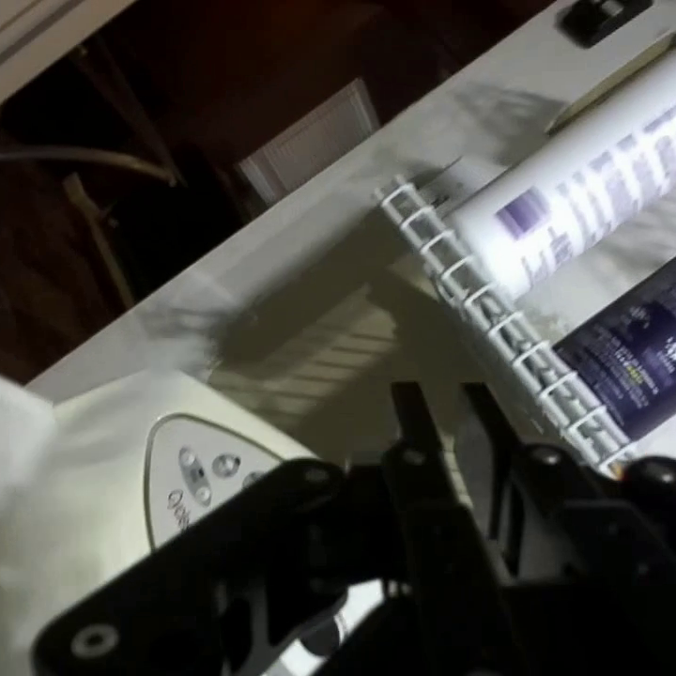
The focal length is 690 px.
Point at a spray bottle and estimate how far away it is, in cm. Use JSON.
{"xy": [668, 120], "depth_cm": 46.4}
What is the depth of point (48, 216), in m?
3.436
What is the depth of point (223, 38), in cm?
392.8
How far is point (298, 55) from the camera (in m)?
3.879
